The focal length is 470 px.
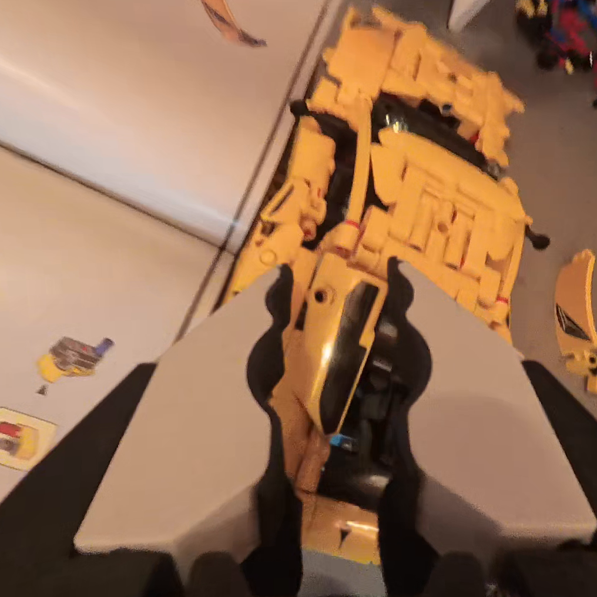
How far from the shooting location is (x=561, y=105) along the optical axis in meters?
0.319

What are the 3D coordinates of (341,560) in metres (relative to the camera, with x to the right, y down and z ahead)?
(0.018, 0.108, 0.190)

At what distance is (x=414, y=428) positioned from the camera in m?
0.077

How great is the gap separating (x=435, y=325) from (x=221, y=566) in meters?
0.065

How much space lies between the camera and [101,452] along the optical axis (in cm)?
7.8

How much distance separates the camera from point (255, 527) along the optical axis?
7.1 centimetres

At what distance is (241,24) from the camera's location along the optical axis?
0.246m

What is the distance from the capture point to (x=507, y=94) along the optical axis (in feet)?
0.819

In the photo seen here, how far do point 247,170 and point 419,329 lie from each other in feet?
0.374

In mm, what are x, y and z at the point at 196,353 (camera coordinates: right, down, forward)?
(-20, 11, 98)

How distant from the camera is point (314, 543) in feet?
0.468

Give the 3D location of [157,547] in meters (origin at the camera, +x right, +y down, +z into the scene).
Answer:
(-0.018, 0.033, 0.064)

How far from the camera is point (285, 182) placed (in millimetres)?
195

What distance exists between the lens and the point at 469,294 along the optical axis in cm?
16.5
